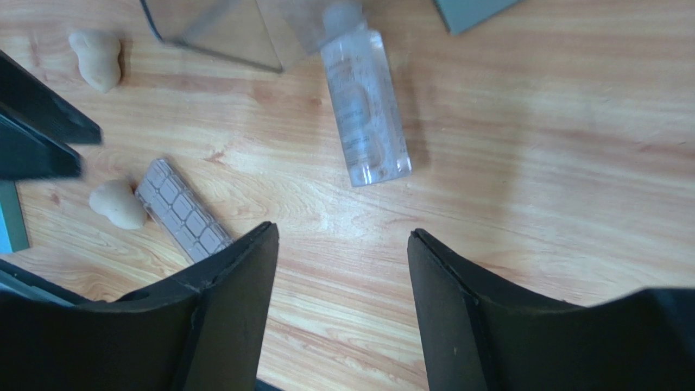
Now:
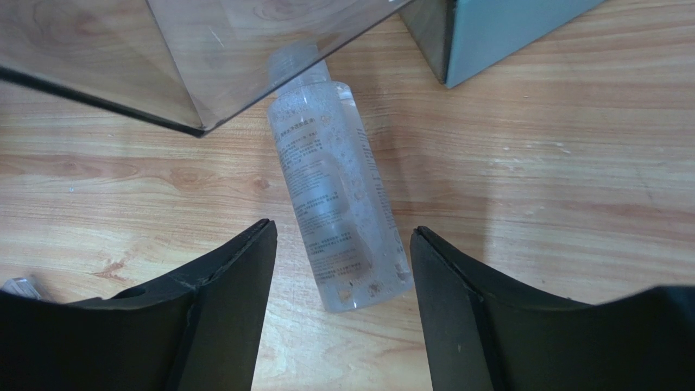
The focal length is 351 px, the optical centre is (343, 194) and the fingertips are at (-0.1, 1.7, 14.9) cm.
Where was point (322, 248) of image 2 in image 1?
[351, 145]
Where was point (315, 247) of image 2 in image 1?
[347, 145]
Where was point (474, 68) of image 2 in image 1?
[474, 19]
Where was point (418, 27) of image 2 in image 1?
out of view
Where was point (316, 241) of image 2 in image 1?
[348, 140]
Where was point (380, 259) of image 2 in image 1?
[388, 154]
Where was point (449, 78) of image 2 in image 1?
[451, 27]
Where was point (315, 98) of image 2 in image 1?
[353, 43]
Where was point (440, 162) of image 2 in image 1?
[443, 91]
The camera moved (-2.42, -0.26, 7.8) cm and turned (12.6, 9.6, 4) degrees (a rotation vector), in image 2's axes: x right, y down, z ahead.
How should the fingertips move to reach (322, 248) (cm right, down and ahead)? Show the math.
In image 1: (351, 145)
Lens distortion: small
Without the rotation = (351, 145) rotated by (-12.6, -9.6, -4) degrees = (291, 224)
Disparity in x = 291 - 322 = -31 px
Pixels from centre = 291 - 343 = -52 px
Depth = (focal length * move right - pixels from centre * move ahead) / disparity = (351 * (-2.42) - (-52) * 7.8) / (-31) = (-849.42 - (-405.6)) / (-31) = -443.82 / (-31) = 14.3 cm
Right of the camera = (x - centre x) * depth / focal length = (322 - 343) * 14.3 / 351 = -0.9 cm
Down from the camera = (y - centre y) * depth / focal length = (248 - 194) * 14.3 / 351 = 2.2 cm
From the fingertips = (right, down, depth) - fingertips = (-0.9, 2.2, 14.3) - (-0.1, 1.7, 14.9) = (-0.8, 0.5, -0.6) cm
Would closing now pinch that exact spot? yes
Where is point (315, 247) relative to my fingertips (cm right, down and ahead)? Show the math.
In image 1: (347, 145)
Lens distortion: small
Without the rotation = (347, 145) rotated by (-12.6, -9.6, -4) degrees = (287, 224)
Disparity in x = 287 - 315 = -28 px
Pixels from centre = 287 - 343 = -56 px
Depth = (focal length * move right - pixels from centre * move ahead) / disparity = (351 * (-2.42) - (-56) * 7.8) / (-28) = (-849.42 - (-436.8)) / (-28) = -412.62 / (-28) = 14.7 cm
Right of the camera = (x - centre x) * depth / focal length = (315 - 343) * 14.7 / 351 = -1.2 cm
Down from the camera = (y - centre y) * depth / focal length = (247 - 194) * 14.7 / 351 = 2.2 cm
From the fingertips = (right, down, depth) - fingertips = (-1.2, 2.2, 14.7) - (-0.1, 1.7, 14.9) = (-1.1, 0.5, -0.2) cm
Would closing now pinch that exact spot? yes
